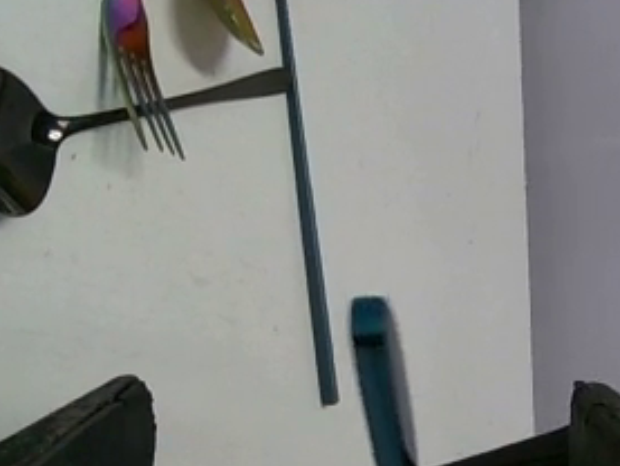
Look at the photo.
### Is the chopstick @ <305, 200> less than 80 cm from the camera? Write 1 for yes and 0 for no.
1

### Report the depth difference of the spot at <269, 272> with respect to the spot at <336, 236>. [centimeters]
-6.3 cm

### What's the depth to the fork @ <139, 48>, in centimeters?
30.6 cm

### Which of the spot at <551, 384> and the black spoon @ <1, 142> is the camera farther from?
the spot at <551, 384>

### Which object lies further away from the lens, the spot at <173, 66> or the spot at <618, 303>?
the spot at <618, 303>

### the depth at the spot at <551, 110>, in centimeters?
90.6 cm

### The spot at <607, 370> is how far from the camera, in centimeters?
82.0 cm

